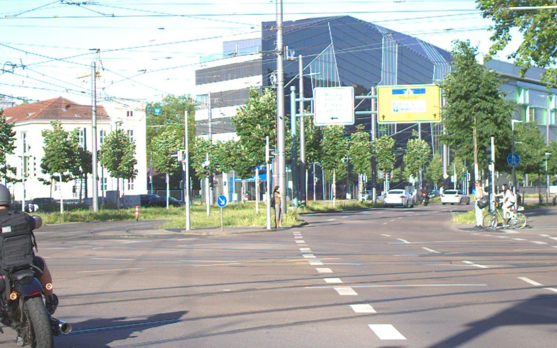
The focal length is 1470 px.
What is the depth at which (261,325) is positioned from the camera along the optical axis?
15.9 meters

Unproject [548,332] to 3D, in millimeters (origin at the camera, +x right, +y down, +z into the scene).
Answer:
(2782, 1624, 15130)

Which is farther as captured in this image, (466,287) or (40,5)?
(40,5)

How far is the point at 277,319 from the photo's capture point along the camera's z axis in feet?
55.0

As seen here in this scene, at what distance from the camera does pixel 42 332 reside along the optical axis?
12.6m

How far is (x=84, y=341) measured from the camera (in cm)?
1442

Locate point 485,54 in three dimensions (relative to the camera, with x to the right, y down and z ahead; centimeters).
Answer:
(880, -505, 6249)

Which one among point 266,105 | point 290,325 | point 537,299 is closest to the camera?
point 290,325

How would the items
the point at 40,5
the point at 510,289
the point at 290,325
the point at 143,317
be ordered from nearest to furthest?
1. the point at 290,325
2. the point at 143,317
3. the point at 510,289
4. the point at 40,5

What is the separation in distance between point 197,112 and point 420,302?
122 feet

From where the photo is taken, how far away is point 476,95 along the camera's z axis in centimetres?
6240

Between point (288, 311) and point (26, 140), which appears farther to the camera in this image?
point (26, 140)

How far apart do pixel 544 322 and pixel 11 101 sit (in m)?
60.0

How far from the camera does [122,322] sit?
1652 cm

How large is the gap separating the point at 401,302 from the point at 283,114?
52.7 metres

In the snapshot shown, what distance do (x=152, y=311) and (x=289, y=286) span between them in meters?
4.92

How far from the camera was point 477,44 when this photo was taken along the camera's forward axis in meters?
62.4

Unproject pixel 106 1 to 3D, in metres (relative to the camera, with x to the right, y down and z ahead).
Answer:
(-3.67, -3.66, 31.37)

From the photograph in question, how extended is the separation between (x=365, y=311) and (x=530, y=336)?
327 cm

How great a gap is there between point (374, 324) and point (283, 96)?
56.0 meters

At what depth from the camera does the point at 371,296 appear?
781 inches

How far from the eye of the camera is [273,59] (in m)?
50.7
